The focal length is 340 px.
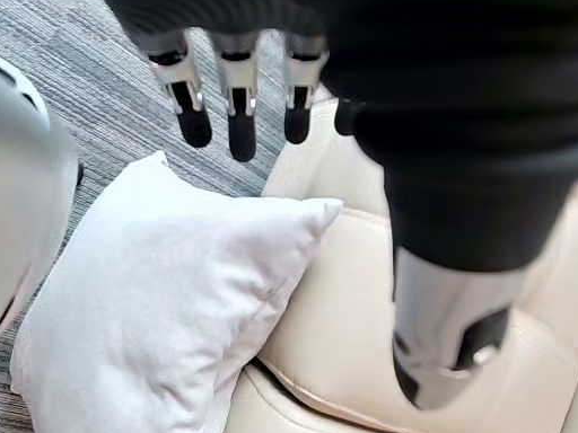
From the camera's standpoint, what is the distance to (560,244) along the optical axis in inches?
18.03

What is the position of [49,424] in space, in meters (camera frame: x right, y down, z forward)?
(-0.203, 0.176, 0.284)

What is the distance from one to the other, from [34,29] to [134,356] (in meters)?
0.460

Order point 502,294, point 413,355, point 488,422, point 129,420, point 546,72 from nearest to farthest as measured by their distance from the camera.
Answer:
point 546,72 < point 502,294 < point 413,355 < point 129,420 < point 488,422

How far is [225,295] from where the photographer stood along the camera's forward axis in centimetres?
27.1

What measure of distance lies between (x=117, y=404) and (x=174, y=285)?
0.099 metres

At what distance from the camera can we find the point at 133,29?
89mm

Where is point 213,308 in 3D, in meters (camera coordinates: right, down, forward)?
(-0.059, 0.072, 0.268)

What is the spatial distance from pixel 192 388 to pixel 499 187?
27.2cm

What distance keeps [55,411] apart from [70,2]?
0.510 metres

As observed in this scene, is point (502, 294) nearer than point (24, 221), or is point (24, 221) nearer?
point (502, 294)

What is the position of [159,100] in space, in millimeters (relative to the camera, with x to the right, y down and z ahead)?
(-210, -188, 548)

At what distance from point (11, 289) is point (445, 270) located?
0.182 metres

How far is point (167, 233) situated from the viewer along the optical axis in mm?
299

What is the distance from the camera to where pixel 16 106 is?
0.135 metres

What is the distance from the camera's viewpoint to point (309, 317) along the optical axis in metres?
0.321

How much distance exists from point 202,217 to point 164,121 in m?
0.330

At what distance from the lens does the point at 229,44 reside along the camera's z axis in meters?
0.115

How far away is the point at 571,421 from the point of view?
0.570 m

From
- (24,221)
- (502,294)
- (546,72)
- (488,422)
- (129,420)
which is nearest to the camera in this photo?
(546,72)

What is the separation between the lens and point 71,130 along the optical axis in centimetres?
48.2

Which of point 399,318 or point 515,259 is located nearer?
point 515,259

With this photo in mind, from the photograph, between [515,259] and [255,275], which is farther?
[255,275]
